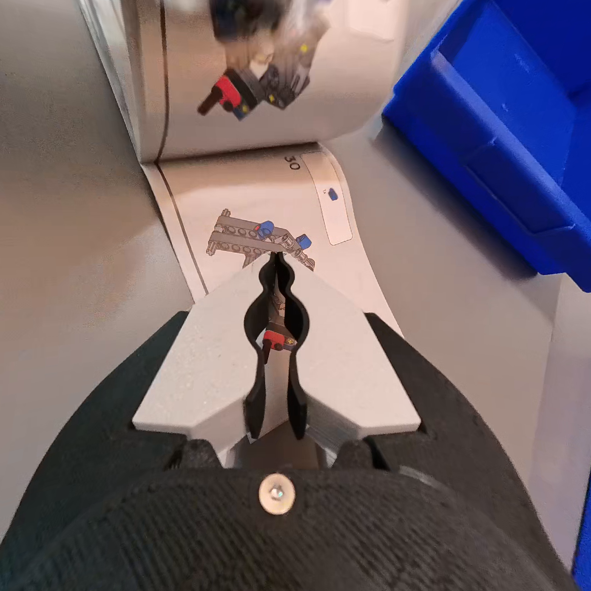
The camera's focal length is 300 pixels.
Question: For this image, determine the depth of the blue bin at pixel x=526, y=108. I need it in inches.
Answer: 12.1 inches.

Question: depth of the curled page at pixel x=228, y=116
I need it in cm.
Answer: 11.9 centimeters.

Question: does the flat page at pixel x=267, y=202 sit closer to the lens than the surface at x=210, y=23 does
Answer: No.

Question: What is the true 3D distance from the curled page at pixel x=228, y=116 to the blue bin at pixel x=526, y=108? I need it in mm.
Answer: 336 millimeters.

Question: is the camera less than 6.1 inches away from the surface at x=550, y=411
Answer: No.

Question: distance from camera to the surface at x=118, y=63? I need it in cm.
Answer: 13.0 centimeters.

